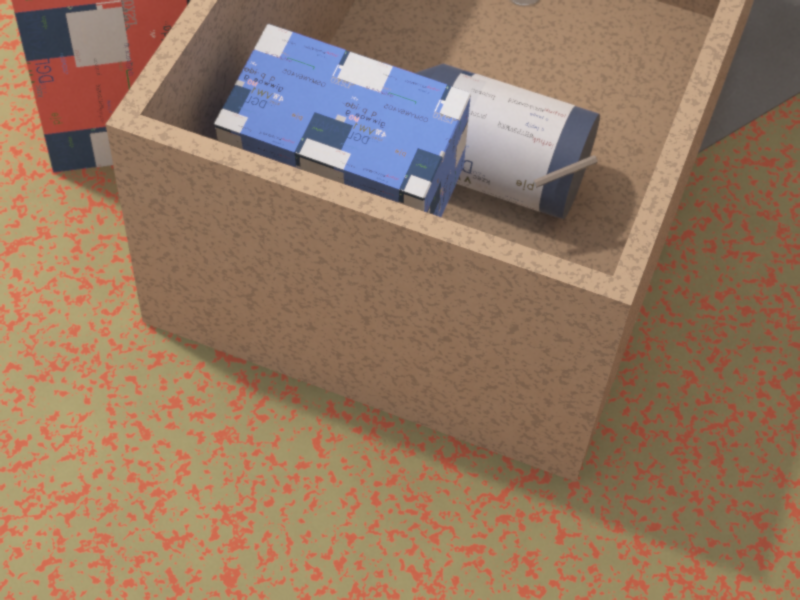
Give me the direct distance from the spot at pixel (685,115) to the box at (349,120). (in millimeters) 168
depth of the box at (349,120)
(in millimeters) 744
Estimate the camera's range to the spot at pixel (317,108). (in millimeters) 747
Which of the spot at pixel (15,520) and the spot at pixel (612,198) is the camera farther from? spot at pixel (612,198)
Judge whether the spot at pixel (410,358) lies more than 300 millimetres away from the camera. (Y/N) Y
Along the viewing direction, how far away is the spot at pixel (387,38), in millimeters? 960
